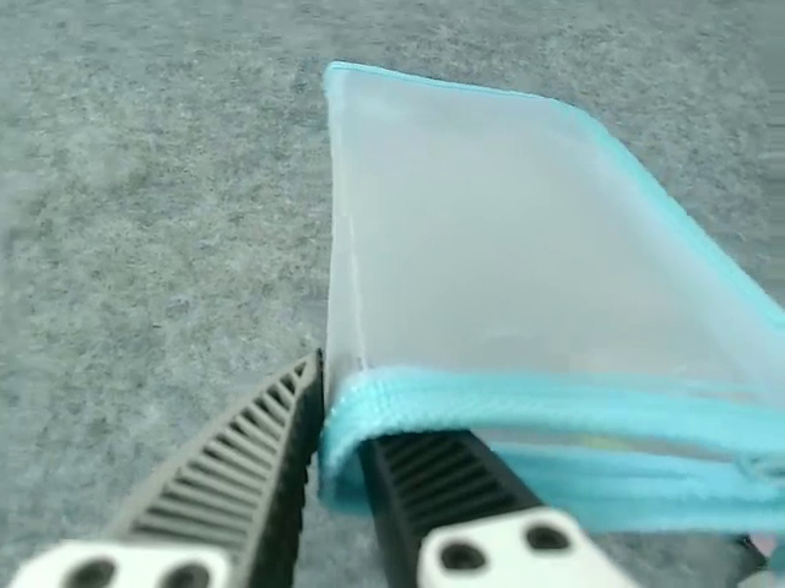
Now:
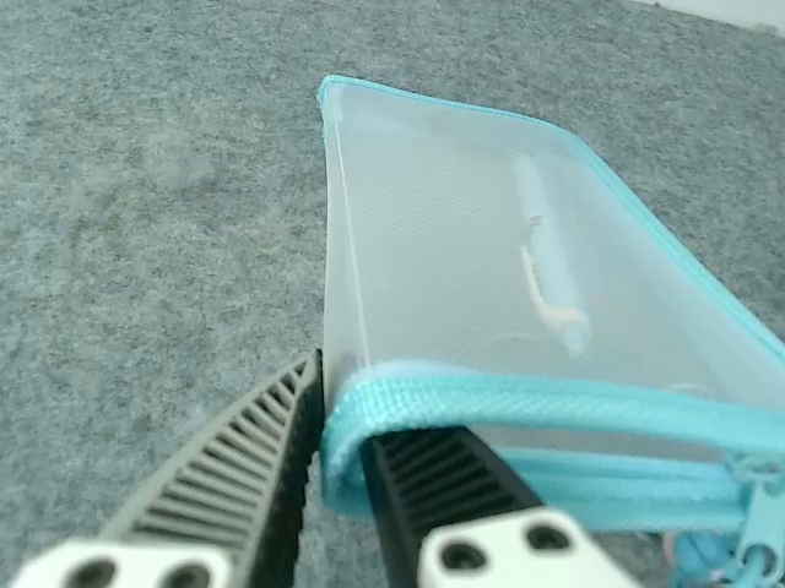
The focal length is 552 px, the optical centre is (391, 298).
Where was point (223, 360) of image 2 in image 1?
[173, 356]
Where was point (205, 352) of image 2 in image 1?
[154, 350]
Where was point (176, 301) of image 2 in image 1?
[118, 302]
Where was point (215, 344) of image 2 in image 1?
[163, 341]
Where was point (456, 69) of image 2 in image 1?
[385, 36]
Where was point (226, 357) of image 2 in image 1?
[175, 352]
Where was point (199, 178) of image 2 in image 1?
[130, 174]
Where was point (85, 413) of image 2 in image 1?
[38, 422]
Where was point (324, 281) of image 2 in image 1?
[268, 265]
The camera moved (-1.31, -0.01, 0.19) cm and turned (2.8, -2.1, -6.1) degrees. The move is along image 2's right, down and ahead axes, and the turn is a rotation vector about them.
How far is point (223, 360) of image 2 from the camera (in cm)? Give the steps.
Match in image 1: (173, 356)
Lens distortion: small
Without the rotation = (173, 356) rotated by (-2.8, 2.1, 6.1) degrees = (189, 360)
Parallax in x = 189 - 223 = -34 px
Pixels from centre = 189 - 391 = -202 px
Depth = (focal length · move right - pixels from centre · move ahead) / parallax = (552 · (-1.31) - (-202) · 0.19) / (-34) = (-723.12 - (-38.38)) / (-34) = -684.74 / (-34) = 20.1 cm
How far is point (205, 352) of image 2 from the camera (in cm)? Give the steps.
Match in image 1: (154, 350)
Lens distortion: small
Without the rotation = (154, 350) rotated by (-2.8, 2.1, 6.1) degrees = (171, 352)
Parallax in x = 171 - 205 = -34 px
Pixels from centre = 171 - 391 = -220 px
Depth = (focal length · move right - pixels from centre · move ahead) / parallax = (552 · (-1.31) - (-220) · 0.19) / (-34) = (-723.12 - (-41.8)) / (-34) = -681.32 / (-34) = 20.0 cm
